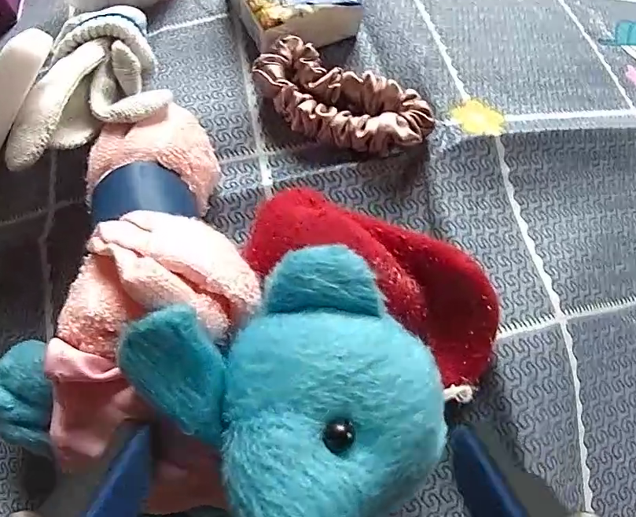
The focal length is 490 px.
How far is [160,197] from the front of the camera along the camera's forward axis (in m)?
0.17

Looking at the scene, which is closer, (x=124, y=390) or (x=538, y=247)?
(x=124, y=390)

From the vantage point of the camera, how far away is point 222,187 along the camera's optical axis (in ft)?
0.67

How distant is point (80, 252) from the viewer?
7.58 inches

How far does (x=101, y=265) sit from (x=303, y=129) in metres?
0.11

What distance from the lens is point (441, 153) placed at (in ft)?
0.65

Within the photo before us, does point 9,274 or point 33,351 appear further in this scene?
point 9,274

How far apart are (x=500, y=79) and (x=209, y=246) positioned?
18.2 centimetres

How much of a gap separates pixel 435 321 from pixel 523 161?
0.10m

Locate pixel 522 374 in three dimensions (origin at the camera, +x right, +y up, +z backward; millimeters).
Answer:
(75, -41, -162)

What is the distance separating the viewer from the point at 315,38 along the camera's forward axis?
22.7 cm

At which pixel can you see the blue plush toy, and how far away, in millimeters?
(329,412), 105 millimeters

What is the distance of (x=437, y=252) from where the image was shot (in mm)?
154

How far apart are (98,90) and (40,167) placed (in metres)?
0.07

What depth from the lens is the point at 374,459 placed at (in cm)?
10.3

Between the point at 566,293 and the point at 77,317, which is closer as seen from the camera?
the point at 77,317

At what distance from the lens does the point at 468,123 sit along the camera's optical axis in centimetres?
21.2

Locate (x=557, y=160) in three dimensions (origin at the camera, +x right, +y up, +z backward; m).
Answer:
(0.112, 0.047, -0.203)
